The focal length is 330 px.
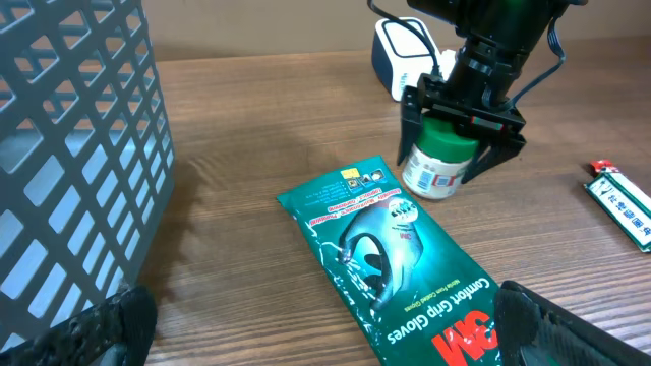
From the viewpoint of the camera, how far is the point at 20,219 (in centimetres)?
14.8

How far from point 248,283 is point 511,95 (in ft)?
1.708

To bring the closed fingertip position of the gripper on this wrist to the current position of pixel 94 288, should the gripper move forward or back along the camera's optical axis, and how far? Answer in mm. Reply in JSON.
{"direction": "forward", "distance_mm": 115}

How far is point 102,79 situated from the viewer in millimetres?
204

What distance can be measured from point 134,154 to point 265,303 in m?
0.164

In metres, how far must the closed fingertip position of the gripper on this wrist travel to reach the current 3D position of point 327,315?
0.207

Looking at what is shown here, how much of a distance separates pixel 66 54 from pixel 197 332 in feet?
0.714

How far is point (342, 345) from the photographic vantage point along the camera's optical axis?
270mm

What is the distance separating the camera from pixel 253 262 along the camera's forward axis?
0.318m

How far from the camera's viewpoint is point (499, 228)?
0.362 metres

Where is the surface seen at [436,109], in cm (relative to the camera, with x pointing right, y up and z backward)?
(10.4, 7.1, -31.3)

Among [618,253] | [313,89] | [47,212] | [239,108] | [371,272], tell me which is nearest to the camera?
[47,212]

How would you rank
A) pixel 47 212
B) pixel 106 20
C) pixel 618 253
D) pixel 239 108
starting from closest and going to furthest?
pixel 47 212 → pixel 106 20 → pixel 618 253 → pixel 239 108

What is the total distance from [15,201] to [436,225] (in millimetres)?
324

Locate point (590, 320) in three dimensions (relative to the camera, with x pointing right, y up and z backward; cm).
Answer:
(23.7, -12.3, -29.4)

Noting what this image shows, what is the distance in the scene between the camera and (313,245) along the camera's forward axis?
318 millimetres

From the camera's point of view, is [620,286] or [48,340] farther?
[620,286]

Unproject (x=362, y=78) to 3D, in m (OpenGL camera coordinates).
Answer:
(0.062, 0.183, -0.575)

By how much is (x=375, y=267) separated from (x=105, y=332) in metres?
0.252

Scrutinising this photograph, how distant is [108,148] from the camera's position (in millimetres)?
215

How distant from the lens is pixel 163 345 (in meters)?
0.263

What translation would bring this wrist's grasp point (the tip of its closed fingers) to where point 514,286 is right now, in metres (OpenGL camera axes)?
(0.051, 0.006, 0.008)

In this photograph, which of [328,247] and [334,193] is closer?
[328,247]

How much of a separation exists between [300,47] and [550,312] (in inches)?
25.14

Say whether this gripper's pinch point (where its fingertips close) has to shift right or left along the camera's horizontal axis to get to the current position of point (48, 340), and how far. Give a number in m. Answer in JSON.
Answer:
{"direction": "left", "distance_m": 0.052}

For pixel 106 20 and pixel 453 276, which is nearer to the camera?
pixel 106 20

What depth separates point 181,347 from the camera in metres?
0.263
